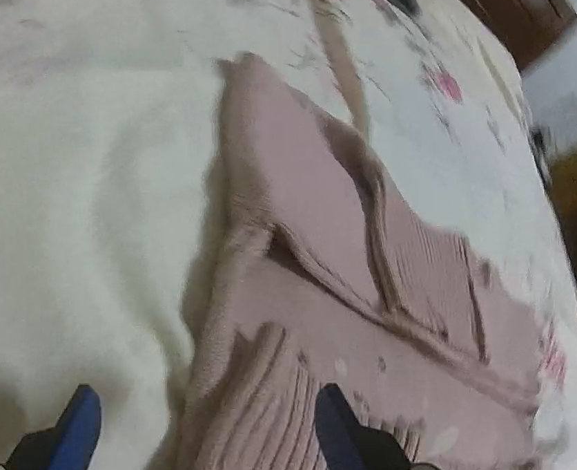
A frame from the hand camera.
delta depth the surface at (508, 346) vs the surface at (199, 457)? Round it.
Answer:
approx. 30 centimetres
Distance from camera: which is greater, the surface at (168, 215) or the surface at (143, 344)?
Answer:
the surface at (168, 215)
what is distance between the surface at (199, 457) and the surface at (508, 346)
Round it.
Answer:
approx. 43 centimetres
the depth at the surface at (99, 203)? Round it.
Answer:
approx. 18 centimetres
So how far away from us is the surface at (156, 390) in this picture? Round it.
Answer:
approx. 15 centimetres
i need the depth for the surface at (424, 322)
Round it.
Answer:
approx. 32 centimetres
